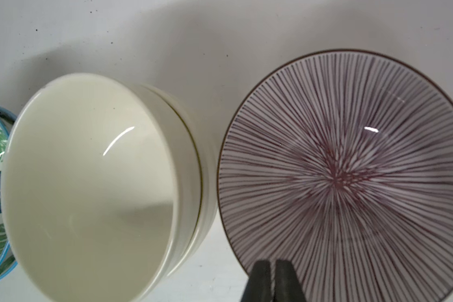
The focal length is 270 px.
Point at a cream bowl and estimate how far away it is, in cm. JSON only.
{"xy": [106, 208], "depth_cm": 18.4}
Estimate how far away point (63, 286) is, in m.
0.146
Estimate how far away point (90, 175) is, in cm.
18.1
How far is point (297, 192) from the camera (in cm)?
16.8
